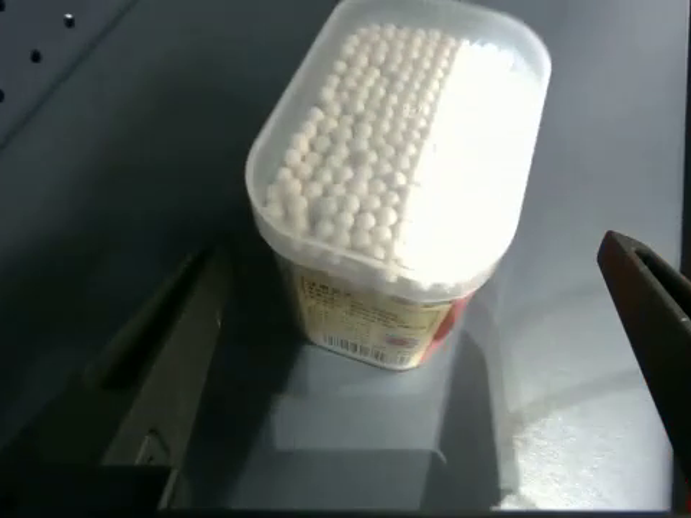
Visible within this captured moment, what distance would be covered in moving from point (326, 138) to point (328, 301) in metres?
0.04

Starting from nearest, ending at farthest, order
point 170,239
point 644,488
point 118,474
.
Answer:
point 118,474, point 644,488, point 170,239

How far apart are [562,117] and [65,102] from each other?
23.1 centimetres

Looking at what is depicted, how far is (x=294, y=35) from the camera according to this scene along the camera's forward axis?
0.25 meters

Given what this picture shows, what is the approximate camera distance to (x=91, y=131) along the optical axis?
222 mm

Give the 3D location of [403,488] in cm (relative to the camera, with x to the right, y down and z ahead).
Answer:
(2.0, 7.7, 15.7)

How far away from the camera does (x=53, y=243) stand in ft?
0.66

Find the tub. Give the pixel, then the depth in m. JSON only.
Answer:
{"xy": [400, 157], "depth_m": 0.114}

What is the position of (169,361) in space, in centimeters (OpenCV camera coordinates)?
(-3.2, 1.9, 9.0)

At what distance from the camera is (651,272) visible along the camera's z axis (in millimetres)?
101

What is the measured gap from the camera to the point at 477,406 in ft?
0.55

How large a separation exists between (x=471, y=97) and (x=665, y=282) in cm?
6.6

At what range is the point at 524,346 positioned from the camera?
0.18 meters

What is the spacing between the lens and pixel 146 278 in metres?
0.19

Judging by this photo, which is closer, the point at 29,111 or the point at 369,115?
the point at 369,115

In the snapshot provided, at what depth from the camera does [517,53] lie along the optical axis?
0.426 feet

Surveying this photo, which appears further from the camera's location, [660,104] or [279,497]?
[660,104]
